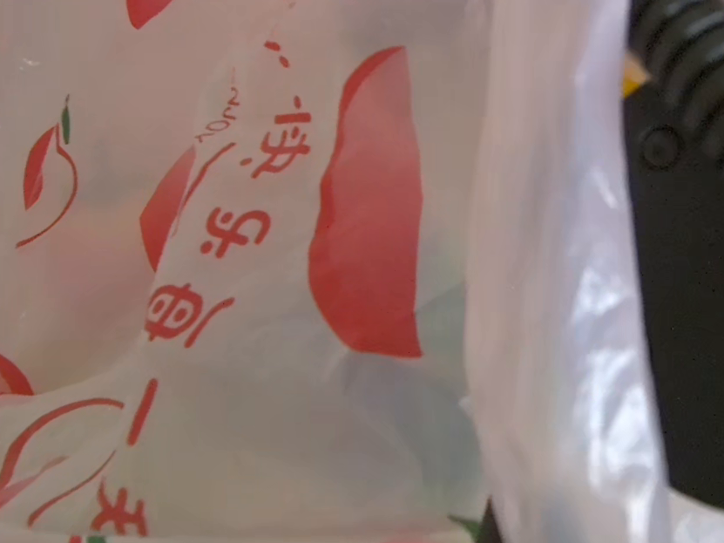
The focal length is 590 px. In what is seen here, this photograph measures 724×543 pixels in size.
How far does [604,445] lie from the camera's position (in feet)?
0.226

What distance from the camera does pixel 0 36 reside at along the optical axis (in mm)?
313

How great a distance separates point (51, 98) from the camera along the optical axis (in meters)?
0.311

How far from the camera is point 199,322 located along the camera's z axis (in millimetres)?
192

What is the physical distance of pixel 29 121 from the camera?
0.311 meters

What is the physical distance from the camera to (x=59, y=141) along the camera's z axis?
12.13 inches

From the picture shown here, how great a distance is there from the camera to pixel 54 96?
0.311 metres

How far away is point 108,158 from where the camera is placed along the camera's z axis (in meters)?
0.304

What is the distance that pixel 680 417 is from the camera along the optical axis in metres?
0.072
